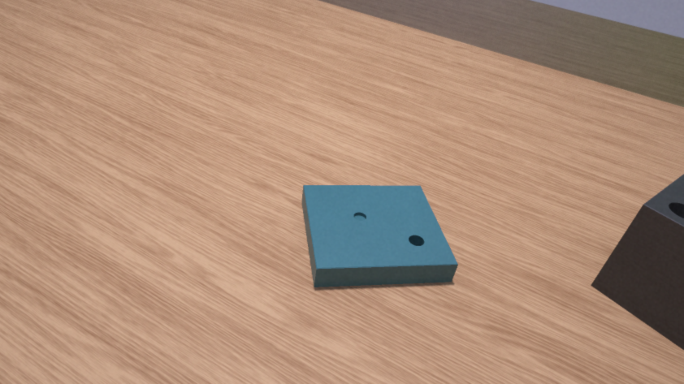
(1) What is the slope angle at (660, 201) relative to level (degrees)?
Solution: 0 deg
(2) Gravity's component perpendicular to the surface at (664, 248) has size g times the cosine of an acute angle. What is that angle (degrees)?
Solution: 90 deg
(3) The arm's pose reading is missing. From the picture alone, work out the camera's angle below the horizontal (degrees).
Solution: 37 deg
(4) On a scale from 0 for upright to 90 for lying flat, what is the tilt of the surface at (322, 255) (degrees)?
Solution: 90 deg
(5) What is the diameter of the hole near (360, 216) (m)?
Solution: 0.01 m
